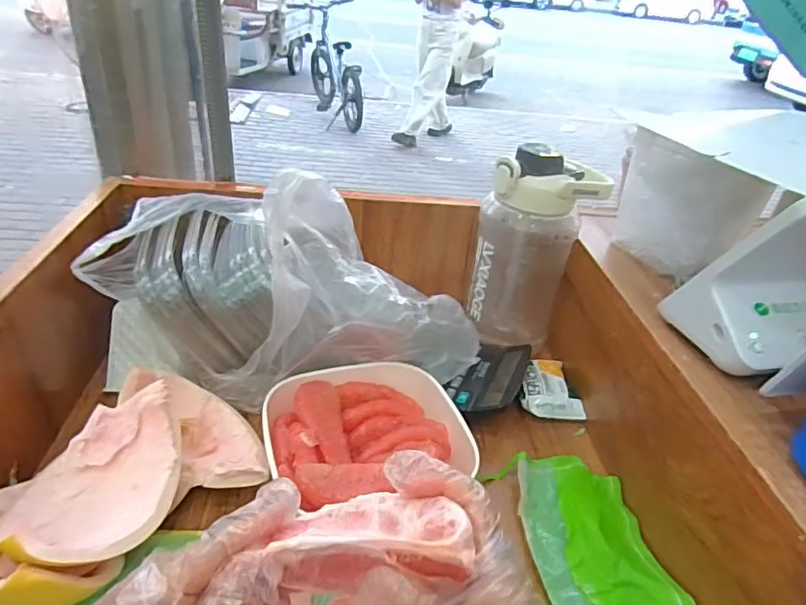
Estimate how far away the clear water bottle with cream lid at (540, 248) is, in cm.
60.0
